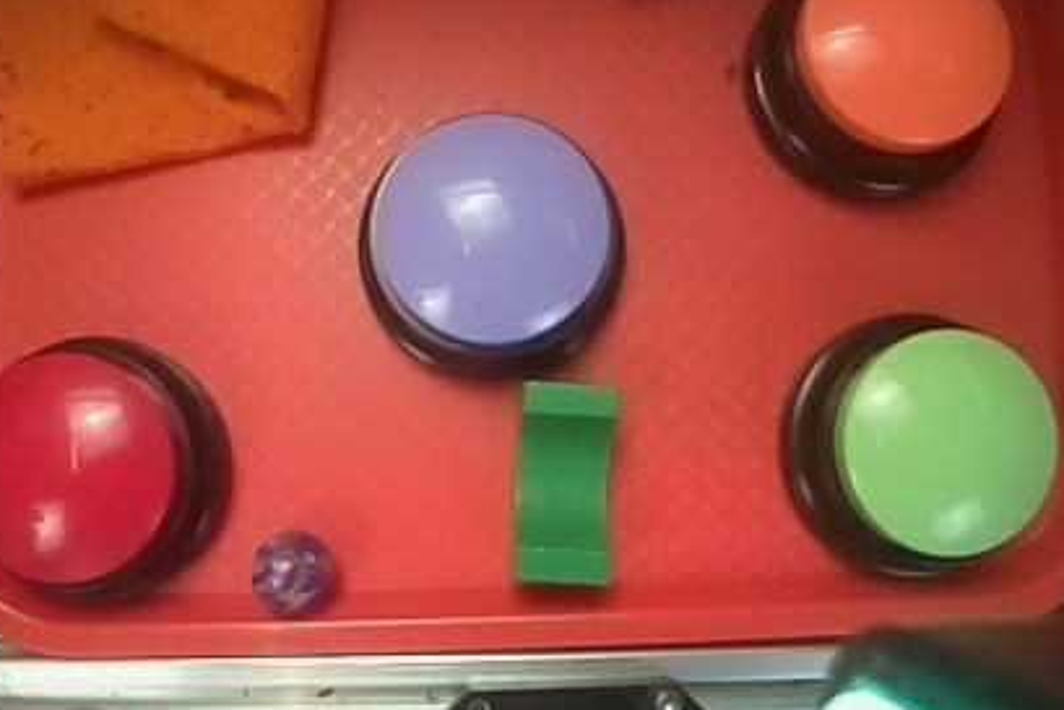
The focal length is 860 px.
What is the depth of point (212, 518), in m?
0.276
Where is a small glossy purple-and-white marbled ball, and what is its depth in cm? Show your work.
Pixel: (290, 573)
Edges: (295, 531), (295, 617)
Apparent size = 617 - 531 = 86 px
Actual size ≈ 2.7 cm
Depth = focal length × actual size / apparent size = 860 × 2.7 / 86 = 27.0 cm
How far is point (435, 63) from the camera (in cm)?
29.0
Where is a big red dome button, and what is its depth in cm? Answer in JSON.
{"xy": [71, 466], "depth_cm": 24.8}
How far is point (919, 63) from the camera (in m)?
0.262
